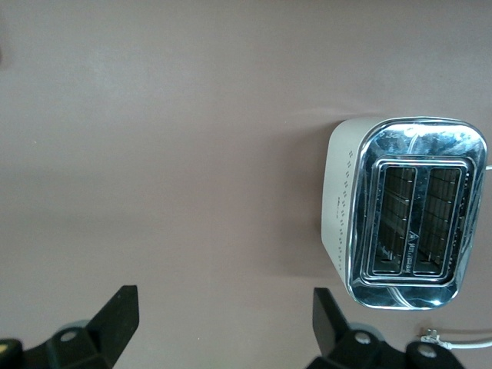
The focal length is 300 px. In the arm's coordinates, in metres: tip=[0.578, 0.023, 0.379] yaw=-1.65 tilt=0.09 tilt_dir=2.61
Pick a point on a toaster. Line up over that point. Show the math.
Toaster: pixel (403, 184)
Where the gripper would land: (247, 177)
Error right in the image ≈ 0.197 m
Error up in the image ≈ 0.019 m (measured in the arm's xy plane; from this camera angle, the point appears below the landing spot)
Image right, in the arm's axes = (cos(yaw), sin(yaw)) = (cos(-1.65), sin(-1.65)) = (-0.079, -0.997)
Image up, in the arm's axes = (-sin(yaw), cos(yaw)) = (0.997, -0.079)
Move = error right · image right + error up · image up = 0.197 · (-0.079, -0.997) + 0.019 · (0.997, -0.079) = (0.003, -0.198) m
Goal = tip + move = (0.578, 0.023) + (0.003, -0.198) = (0.581, -0.175) m
Length of the move = √(0.003² + (-0.198)²) = 0.198 m
Lined up before the move (within 0.02 m)? 0.198 ≥ 0.02, so no
